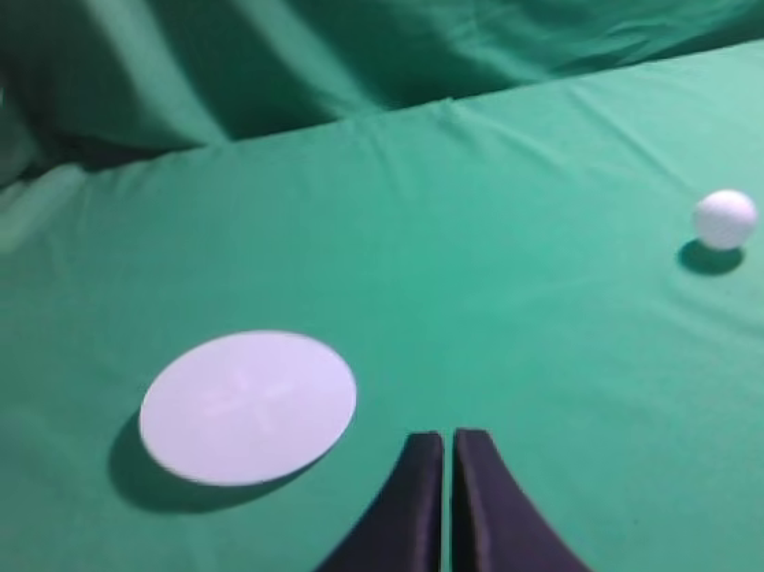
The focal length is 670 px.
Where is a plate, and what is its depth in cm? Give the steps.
Position in the image: (249, 407)
Opposite edges: (140, 435), (355, 381)
Span in pixels = sqrt((355 - 140)^2 + (435 - 381)^2) = 222 px
Actual span ≈ 12.0 cm
Distance from the camera = focal length * actual span / span in pixels = 670 * 12.0 / 222 = 36.2 cm
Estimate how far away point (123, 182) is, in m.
0.653
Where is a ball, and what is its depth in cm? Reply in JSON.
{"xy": [724, 219], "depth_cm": 45.2}
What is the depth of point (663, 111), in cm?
66.8
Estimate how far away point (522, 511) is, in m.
0.089
